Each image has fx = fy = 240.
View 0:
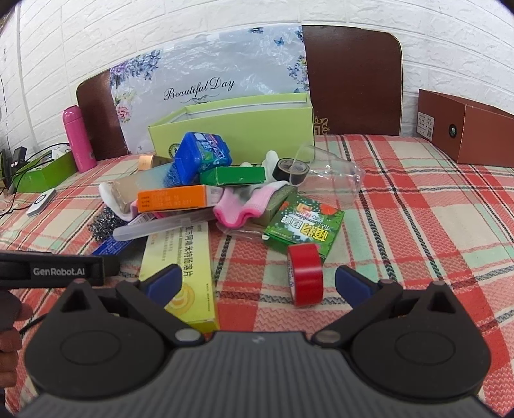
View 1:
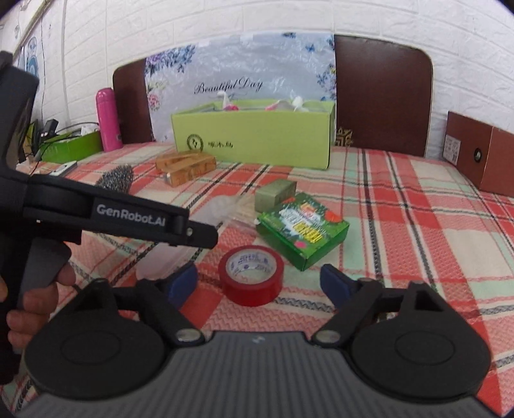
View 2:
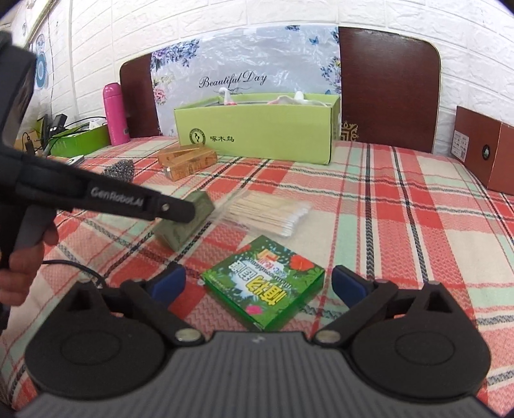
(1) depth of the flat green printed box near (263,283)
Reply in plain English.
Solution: Somewhere near 136 millimetres.
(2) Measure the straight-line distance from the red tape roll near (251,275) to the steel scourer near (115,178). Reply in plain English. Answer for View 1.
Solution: It's about 256 millimetres.
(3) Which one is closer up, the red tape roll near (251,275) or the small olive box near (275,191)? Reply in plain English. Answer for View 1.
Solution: The red tape roll, by the look of it.
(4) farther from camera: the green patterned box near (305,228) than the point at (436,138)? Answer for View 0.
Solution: No.
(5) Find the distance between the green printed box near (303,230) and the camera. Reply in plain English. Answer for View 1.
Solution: That's 197 millimetres.
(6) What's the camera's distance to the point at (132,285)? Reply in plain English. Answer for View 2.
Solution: Around 83 millimetres.
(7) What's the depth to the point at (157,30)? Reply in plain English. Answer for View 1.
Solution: 486 millimetres or so.
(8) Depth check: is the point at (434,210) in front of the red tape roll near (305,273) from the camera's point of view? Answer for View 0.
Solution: No.
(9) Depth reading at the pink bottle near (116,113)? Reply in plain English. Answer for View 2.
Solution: Its depth is about 588 millimetres.
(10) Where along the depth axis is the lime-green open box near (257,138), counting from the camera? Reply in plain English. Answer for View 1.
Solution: Estimated at 366 millimetres.
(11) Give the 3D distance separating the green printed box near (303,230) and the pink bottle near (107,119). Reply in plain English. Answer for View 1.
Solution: That's roughly 676 millimetres.
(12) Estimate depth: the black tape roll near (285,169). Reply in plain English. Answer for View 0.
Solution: That's 292 millimetres.
